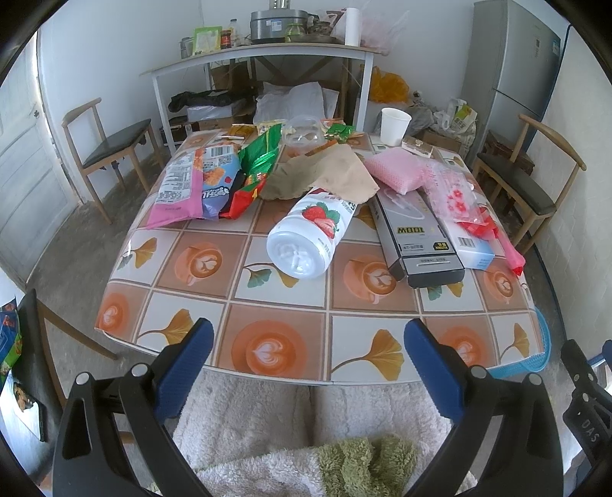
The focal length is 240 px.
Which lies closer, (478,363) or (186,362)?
(186,362)

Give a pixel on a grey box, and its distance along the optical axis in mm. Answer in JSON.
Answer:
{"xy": [416, 237], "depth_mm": 255}

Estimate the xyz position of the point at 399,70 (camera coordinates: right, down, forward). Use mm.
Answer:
(801, -1592, 1413)

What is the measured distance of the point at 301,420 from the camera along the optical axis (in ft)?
0.821

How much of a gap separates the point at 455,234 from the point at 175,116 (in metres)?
2.049

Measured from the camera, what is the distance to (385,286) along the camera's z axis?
0.798ft

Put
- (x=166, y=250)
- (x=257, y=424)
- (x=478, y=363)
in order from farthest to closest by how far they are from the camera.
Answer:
(x=166, y=250), (x=257, y=424), (x=478, y=363)

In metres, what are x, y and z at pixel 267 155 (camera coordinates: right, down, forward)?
(-0.053, -0.140, 0.301)

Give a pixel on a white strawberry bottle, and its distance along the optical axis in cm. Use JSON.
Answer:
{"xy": [310, 237], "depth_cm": 20.3}

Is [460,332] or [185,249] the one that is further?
[185,249]

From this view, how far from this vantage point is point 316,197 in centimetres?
23.9

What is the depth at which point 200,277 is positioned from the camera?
24.3 cm

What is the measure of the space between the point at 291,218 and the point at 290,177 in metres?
0.185

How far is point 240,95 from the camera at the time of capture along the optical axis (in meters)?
1.097

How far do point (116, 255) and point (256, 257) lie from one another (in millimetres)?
1043

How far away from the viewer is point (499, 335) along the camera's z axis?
0.195m

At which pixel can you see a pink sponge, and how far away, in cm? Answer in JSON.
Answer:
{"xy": [397, 172], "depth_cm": 29.5}

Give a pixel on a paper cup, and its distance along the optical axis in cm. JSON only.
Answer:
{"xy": [394, 125], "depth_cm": 44.9}

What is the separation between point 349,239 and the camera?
287mm

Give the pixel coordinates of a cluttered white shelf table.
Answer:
(260,53)

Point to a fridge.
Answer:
[513,64]

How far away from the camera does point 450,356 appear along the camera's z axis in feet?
0.232

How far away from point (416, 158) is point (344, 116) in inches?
56.95
